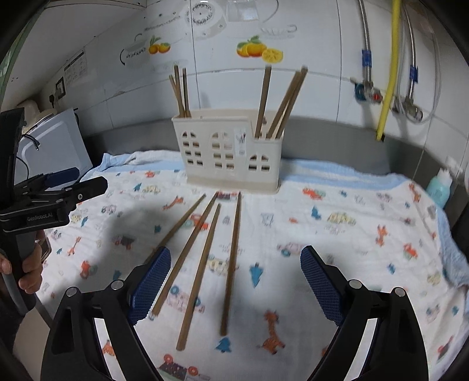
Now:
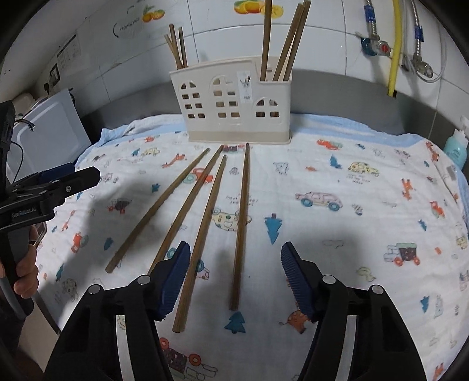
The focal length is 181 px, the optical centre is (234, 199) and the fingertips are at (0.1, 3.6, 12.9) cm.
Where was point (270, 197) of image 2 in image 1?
[255, 248]
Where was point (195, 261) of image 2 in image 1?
[193, 298]
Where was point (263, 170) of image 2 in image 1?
[251, 222]
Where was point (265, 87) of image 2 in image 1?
[258, 144]
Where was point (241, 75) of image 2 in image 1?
[237, 132]
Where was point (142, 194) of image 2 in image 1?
[146, 233]
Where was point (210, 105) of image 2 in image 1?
[208, 155]
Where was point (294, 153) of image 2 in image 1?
[280, 203]
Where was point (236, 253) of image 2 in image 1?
[225, 293]
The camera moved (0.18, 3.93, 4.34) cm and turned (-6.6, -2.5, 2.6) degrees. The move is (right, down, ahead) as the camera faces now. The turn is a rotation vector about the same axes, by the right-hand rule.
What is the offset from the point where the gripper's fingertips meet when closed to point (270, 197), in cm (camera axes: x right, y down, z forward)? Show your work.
Match in image 1: (255, 248)
Lens distortion: small
Without the rotation = (255, 248) rotated by (6.6, 2.5, -2.6) degrees = (264, 225)
Disparity in y = 225 − 197 = 28 px
Pixels from centre = 225 − 199 = 26 px
Depth = (focal length × move down − pixels from centre × move ahead) / disparity = (181 × 3.93 − 26 × 4.34) / 28 = (711.33 − 112.84) / 28 = 598.49 / 28 = 21.4 cm
Right of the camera = (x − centre x) × depth / focal length = (270 − 234) × 21.4 / 181 = 4.3 cm
Down from the camera = (y − centre y) × depth / focal length = (197 − 199) × 21.4 / 181 = -0.2 cm
Offset = (right, down, depth) − fingertips = (4.3, -0.2, 21.4) − (0.1, 3.6, 12.9) = (4.2, -3.8, 8.5) cm
Is that point where the fingertips would close? no
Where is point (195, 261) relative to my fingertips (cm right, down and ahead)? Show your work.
Match in image 1: (193, 298)
Lens distortion: too large to triangulate
Estimated depth ≈ 16.1 cm
Right of the camera ≈ -3.7 cm
Down from the camera ≈ 5.8 cm
Offset = (right, down, depth) − fingertips = (-3.7, 5.8, 16.1) − (0.1, 3.6, 12.9) = (-3.8, 2.2, 3.2) cm
Is that point where the fingertips would close? no
